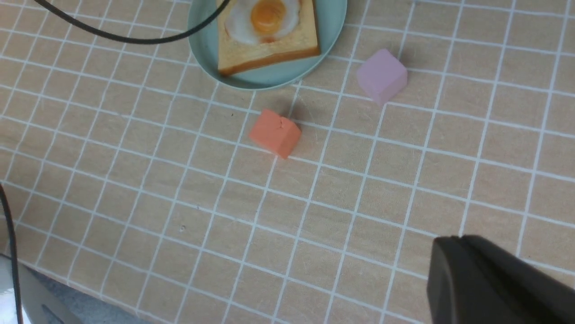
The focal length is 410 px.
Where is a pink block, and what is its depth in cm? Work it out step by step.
Pixel: (382, 73)
Edge pixels: (367, 60), (397, 93)
Size in the image = sqrt((397 - 367)^2 + (93 - 60)^2) = 45 px
Physical size: about 4.4 cm
Distance = focal length * physical size / size in the image = 410 * 4.4 / 45 = 40.1 cm
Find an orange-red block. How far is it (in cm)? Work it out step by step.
Pixel: (276, 133)
Edge pixels: (255, 122), (296, 144)
Size in the image = sqrt((296 - 255)^2 + (144 - 122)^2) = 47 px
Physical size: about 4.8 cm
Distance = focal length * physical size / size in the image = 410 * 4.8 / 47 = 41.9 cm
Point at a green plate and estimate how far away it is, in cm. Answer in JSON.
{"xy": [270, 77], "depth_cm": 45.3}
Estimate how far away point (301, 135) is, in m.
0.43
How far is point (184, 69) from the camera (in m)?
0.49
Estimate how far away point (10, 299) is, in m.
0.48
